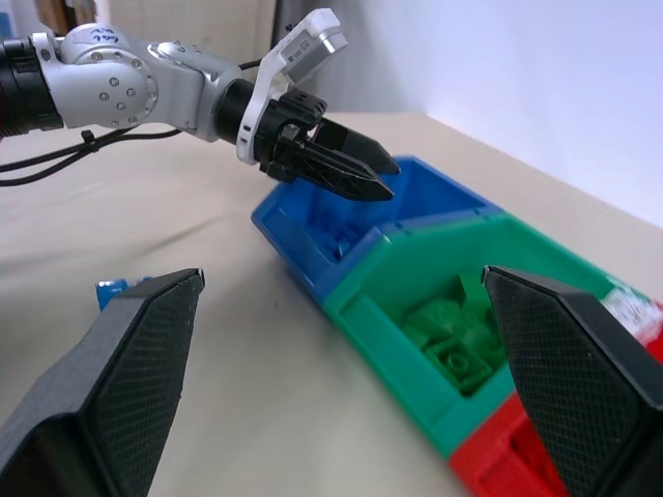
| point [322, 153] camera range | 29 cm |
| depth of point [284, 108] | 30 cm |
| point [284, 108] to point [190, 212] straight line | 16 cm |
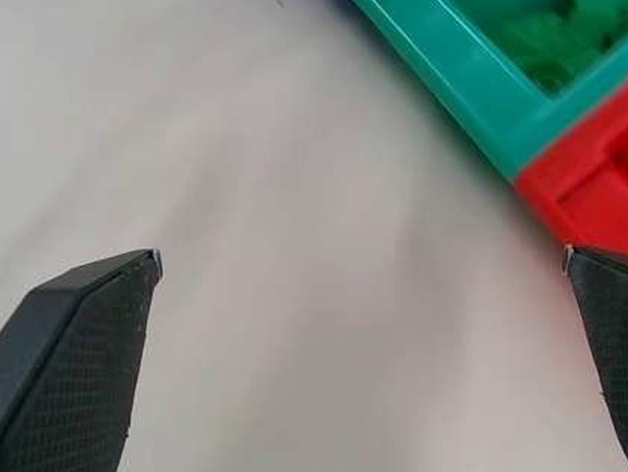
| point [415, 59] camera range | 23 cm |
| depth of point [210, 285] | 18 cm |
| point [179, 131] to point [258, 397] straight line | 11 cm |
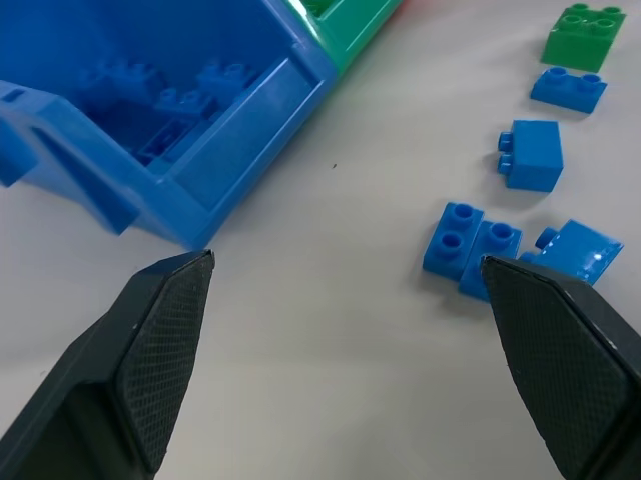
| point [513, 180] camera range | 18 cm |
| depth of point [540, 225] | 17 cm |
| point [278, 136] to point [540, 225] straight line | 12 cm |
